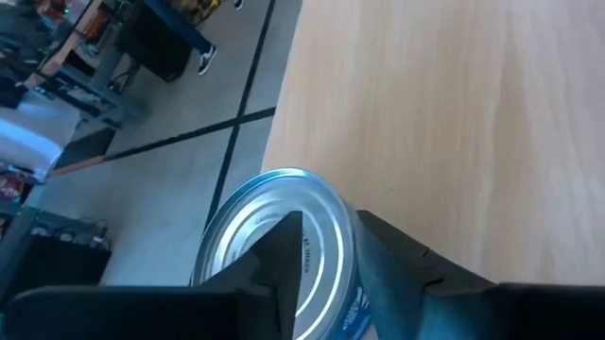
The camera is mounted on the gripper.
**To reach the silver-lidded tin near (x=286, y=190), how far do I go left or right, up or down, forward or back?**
left: 1.8 cm, up: 0.2 cm and forward: 2.7 cm

